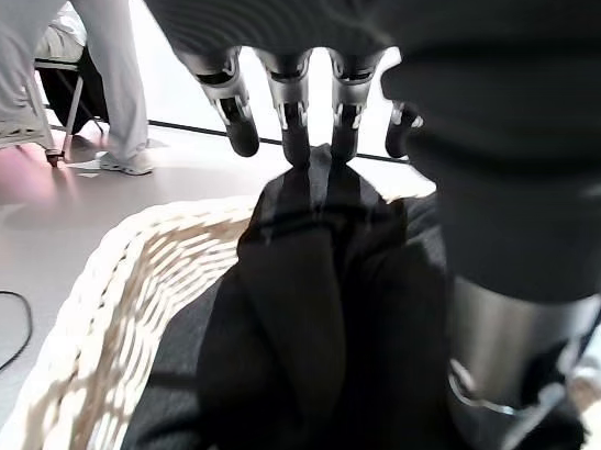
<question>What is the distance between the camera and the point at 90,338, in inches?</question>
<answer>5.1</answer>
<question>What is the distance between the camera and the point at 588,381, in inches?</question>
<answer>7.8</answer>
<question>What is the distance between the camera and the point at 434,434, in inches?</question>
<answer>3.2</answer>
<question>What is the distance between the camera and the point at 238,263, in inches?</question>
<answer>4.8</answer>
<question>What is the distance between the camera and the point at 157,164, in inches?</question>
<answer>59.2</answer>
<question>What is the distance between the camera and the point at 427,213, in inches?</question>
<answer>5.0</answer>
